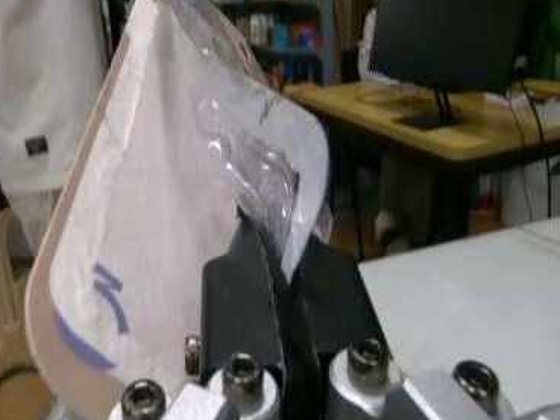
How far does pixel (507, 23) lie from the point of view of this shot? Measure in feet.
roughly 4.3 feet
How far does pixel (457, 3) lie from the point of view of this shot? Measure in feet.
roughly 4.8 feet
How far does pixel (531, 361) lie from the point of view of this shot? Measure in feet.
roughly 1.9 feet
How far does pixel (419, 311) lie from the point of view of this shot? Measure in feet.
roughly 2.2 feet
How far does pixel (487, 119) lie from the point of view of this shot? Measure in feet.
roughly 5.2 feet
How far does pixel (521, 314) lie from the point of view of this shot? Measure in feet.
roughly 2.2 feet
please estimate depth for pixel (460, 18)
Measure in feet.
roughly 4.7 feet
